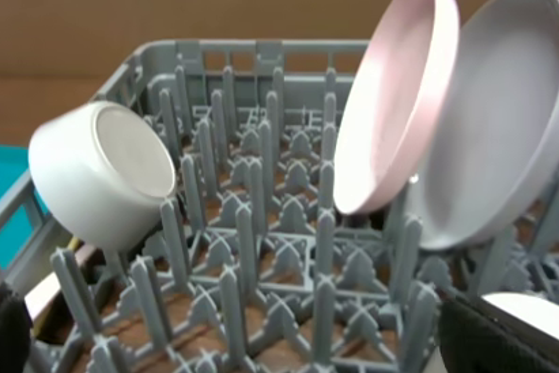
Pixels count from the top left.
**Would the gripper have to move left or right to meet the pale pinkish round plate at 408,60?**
Right

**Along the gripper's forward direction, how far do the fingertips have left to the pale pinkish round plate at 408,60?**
292 millimeters

